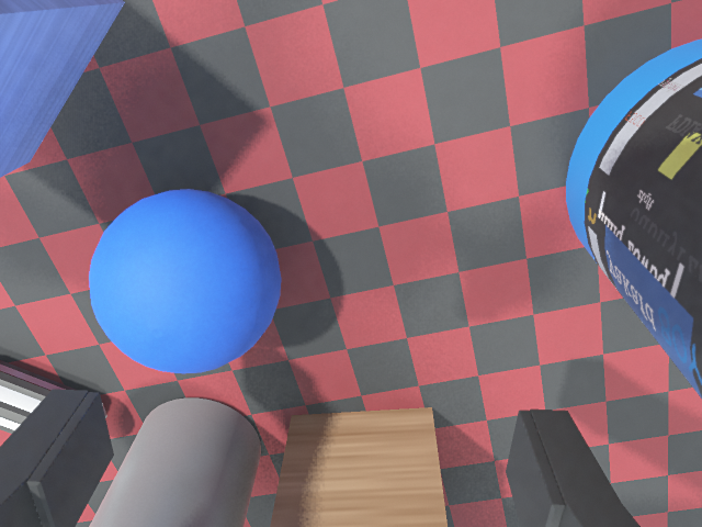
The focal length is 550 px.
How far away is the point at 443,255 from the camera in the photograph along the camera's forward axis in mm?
159

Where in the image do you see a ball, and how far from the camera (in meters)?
(184, 281), 0.117 meters

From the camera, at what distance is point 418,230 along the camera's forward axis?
0.156 meters

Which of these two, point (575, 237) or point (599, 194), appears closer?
point (599, 194)

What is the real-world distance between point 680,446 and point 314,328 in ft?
0.438

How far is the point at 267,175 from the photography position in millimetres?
150

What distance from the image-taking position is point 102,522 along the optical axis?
0.483 ft

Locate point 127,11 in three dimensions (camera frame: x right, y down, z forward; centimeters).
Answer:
(-5.4, -6.1, 13.3)

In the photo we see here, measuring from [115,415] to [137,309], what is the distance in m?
0.095

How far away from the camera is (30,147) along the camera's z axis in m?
0.143

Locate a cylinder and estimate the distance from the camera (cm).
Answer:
[185, 469], 16.0 cm

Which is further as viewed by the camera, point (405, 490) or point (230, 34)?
point (405, 490)

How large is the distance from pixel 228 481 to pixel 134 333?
6.9cm

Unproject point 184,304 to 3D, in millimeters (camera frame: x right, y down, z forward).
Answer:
(-36, 9, 118)

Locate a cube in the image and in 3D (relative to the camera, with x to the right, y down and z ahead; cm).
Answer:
(361, 471), at (0.3, 6.2, 16.5)

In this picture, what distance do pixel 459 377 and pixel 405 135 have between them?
0.269 ft

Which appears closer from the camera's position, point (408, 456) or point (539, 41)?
point (539, 41)

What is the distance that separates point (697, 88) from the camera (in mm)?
109

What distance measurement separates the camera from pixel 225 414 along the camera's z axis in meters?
0.184

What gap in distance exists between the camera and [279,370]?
181 mm
